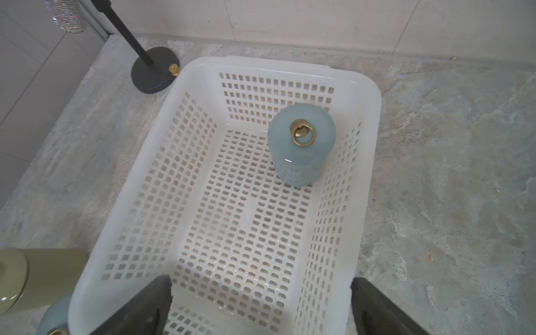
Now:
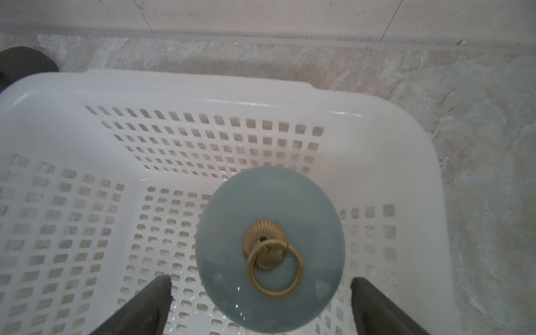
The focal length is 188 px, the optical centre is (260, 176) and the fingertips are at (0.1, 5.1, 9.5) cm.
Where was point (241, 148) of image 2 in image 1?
[290, 102]
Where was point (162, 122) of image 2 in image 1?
[253, 84]
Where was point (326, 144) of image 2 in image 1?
[335, 98]
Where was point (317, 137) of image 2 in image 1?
[331, 94]
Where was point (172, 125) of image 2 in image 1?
[258, 85]
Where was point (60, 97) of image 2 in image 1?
[212, 67]
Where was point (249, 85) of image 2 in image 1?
[301, 66]
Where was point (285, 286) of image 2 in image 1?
[307, 142]
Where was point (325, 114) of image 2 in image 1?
[334, 79]
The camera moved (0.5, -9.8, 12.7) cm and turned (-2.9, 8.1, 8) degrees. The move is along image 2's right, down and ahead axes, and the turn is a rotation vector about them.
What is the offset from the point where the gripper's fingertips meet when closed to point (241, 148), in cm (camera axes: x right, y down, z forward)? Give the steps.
Match in image 1: (290, 102)
Lens distortion: small, but non-square pixels can throw off triangulation
Depth ≈ 15.0 cm
Right of the camera ≈ -1.5 cm
Down from the camera ≈ -2.0 cm
Offset = (right, down, depth) − fingertips = (-1.5, -2.0, 15.0) − (0.1, 5.1, 9.5) = (-1.6, -7.1, 5.5) cm
Is that point where the fingertips would close? no
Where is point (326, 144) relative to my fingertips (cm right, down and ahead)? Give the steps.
Match in image 1: (335, 98)
Lens distortion: small, but non-square pixels can throw off triangulation
Depth ≈ 12.1 cm
Right of the camera ≈ 4.3 cm
Down from the camera ≈ -1.9 cm
Offset = (right, down, depth) − fingertips = (4.3, -1.9, 12.1) − (0.1, 5.1, 9.5) = (4.2, -7.0, 2.6) cm
Is that point where the fingertips would close? no
